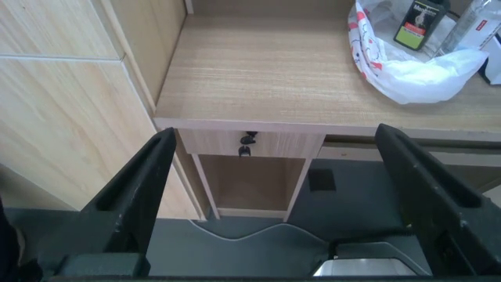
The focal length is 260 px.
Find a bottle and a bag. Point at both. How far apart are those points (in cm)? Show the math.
Bottle: at (477, 27), depth ≈ 39.3 cm
Bag: at (416, 79), depth ≈ 42.6 cm
Gap across the image ≈ 10.2 cm
Depth gap = 42.6 − 39.3 = 3.3 cm
Straight-line distance = √(gap across the image² + depth gap²) = √(10.2² + 3.3²) = 10.7 cm
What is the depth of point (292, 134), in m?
0.50
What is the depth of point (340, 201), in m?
1.13
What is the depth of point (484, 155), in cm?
52.9
